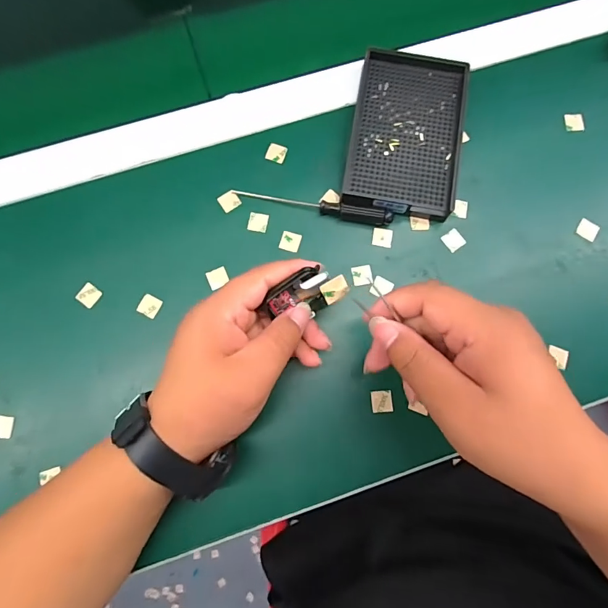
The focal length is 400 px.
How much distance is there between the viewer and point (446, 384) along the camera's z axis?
0.682ft

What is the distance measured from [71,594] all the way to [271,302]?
0.637 feet

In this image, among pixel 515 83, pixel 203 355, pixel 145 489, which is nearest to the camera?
pixel 203 355

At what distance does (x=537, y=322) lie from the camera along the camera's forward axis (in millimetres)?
319

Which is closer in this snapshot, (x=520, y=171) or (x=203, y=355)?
(x=203, y=355)

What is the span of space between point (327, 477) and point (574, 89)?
0.403m

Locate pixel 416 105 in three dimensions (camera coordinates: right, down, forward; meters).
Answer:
(0.097, -0.171, 0.328)

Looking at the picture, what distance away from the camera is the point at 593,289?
1.052ft

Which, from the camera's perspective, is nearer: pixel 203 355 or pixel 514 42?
pixel 203 355

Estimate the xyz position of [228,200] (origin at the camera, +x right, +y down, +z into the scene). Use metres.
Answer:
(-0.063, -0.088, 0.332)

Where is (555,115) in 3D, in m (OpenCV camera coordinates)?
(0.228, -0.172, 0.346)

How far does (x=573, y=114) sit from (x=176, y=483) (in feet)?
1.406

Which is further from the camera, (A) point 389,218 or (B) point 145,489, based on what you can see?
(A) point 389,218

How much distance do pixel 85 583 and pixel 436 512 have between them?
0.284 meters

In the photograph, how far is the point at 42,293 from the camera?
1.069ft

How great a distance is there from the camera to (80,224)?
0.331 metres

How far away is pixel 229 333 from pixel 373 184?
17.1 centimetres

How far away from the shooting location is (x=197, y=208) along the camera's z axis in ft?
1.088

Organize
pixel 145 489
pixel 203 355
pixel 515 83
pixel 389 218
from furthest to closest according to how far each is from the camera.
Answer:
1. pixel 515 83
2. pixel 389 218
3. pixel 145 489
4. pixel 203 355

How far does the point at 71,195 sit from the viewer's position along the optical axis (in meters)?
0.336

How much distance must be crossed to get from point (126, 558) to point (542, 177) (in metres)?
0.418

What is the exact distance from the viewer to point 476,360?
0.203 m

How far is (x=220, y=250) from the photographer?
1.079ft
